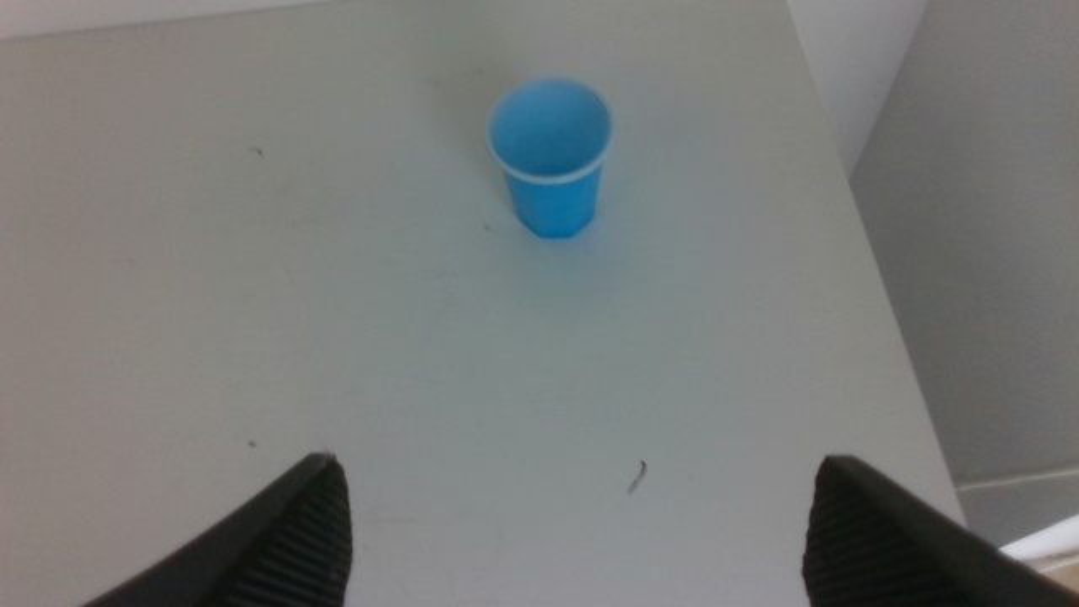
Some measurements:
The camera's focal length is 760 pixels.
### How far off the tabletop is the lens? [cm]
The camera is 39.7 centimeters above the tabletop.

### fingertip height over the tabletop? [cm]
To bring its tips level with the tabletop, the hand must descend 27.7 centimeters.

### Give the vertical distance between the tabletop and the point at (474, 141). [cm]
The point at (474, 141) is 0.0 centimeters above the tabletop.

